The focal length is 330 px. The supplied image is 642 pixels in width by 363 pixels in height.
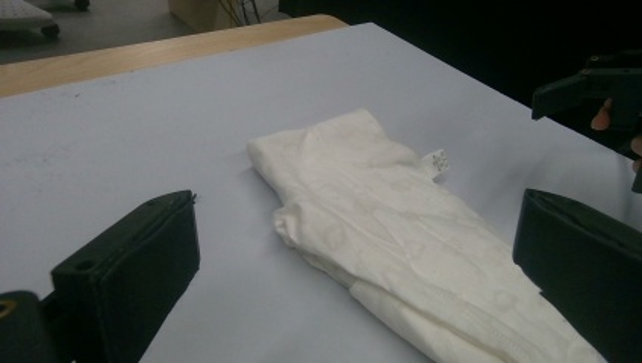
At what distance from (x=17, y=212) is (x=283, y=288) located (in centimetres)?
17.5

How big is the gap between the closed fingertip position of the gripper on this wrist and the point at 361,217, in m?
0.114

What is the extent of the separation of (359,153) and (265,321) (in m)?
0.163

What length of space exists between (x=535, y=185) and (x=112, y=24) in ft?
6.492

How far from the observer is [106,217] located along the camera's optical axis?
21.5cm

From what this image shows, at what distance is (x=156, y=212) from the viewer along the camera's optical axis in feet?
0.247

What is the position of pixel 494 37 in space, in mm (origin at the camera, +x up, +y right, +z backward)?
(322, 384, -725)

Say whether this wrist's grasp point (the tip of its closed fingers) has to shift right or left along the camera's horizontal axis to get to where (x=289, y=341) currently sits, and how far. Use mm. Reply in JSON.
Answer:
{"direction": "left", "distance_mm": 27}

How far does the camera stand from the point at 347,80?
40.4 centimetres

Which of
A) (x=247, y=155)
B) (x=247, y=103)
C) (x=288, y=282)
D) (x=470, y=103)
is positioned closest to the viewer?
(x=288, y=282)

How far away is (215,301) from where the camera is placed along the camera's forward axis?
190 mm

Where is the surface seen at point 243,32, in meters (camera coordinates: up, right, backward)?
(0.225, -0.118, -0.492)

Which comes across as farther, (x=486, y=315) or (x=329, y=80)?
(x=329, y=80)

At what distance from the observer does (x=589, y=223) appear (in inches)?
2.64

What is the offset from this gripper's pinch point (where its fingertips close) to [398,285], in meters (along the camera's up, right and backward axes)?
(-0.052, 0.035, -0.075)

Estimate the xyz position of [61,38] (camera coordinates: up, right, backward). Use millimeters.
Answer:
(643, -1166, -1461)

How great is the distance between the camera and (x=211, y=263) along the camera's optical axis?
0.206m

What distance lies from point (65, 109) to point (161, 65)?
0.107 m

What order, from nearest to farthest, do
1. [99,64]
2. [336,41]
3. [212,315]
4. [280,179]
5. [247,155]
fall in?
[212,315] → [280,179] → [247,155] → [99,64] → [336,41]

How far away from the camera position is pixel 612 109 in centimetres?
24.8

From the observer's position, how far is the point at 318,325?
0.192 metres

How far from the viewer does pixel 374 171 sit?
0.278 m

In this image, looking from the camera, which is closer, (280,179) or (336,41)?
(280,179)

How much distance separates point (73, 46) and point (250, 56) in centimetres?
151.6

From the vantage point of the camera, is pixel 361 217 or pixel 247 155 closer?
pixel 361 217

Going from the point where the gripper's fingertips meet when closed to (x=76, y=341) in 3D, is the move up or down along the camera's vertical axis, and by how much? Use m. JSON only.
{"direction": "down", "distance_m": 0.020}

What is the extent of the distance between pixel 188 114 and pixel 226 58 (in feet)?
0.393
